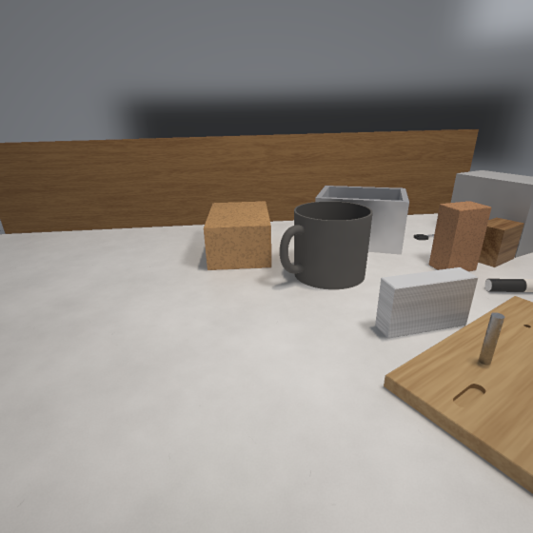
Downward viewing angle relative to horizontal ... 24 deg
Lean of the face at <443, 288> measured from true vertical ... 0 deg
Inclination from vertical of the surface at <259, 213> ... 90 deg
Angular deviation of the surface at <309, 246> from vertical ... 1 deg
